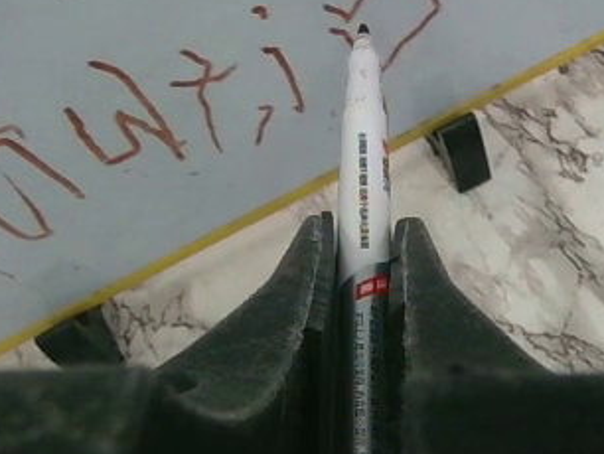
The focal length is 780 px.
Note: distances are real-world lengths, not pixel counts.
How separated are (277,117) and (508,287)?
9.5 cm

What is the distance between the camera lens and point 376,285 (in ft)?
0.41

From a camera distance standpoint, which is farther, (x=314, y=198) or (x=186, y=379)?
(x=314, y=198)

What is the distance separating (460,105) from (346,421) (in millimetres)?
161

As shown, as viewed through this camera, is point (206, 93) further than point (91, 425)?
Yes

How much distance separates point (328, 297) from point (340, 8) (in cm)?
10.9

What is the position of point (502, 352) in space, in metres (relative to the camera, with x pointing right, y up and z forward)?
(0.022, -0.014, 0.086)

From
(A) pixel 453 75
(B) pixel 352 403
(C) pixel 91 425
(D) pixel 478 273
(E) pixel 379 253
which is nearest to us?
(C) pixel 91 425

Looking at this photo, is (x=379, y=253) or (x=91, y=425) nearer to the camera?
(x=91, y=425)

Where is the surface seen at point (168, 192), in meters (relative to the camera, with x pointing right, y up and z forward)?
(-0.038, 0.011, 0.234)

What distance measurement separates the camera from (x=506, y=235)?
0.842ft

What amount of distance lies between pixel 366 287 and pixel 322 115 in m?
0.11

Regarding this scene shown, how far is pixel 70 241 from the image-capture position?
0.24m

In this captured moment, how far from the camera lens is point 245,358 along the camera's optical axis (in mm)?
87

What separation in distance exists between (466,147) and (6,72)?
0.14 m

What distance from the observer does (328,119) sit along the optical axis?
0.23 metres

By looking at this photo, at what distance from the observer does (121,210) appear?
233 millimetres

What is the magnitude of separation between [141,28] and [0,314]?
4.64 inches

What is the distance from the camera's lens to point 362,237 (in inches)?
5.43

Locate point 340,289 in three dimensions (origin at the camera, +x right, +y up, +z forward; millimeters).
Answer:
(6, -9, 120)

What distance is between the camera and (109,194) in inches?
8.91

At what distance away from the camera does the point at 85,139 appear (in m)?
0.21

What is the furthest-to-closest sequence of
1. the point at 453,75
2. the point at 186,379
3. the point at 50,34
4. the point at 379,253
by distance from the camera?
1. the point at 453,75
2. the point at 50,34
3. the point at 379,253
4. the point at 186,379
